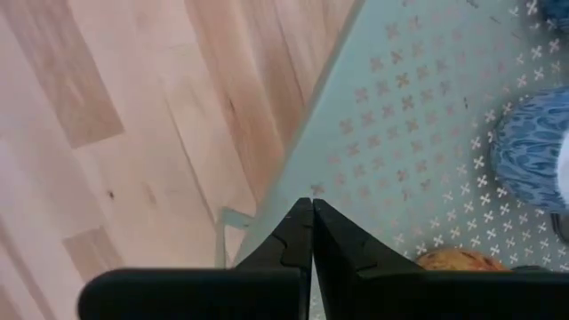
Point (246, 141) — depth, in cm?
27.8 cm
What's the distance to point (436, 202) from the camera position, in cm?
15.0 cm
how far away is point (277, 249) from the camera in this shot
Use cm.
6.7 cm
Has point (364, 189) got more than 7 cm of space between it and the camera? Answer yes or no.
yes
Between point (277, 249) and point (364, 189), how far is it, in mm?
84 mm
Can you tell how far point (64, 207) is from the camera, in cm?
25.8 cm
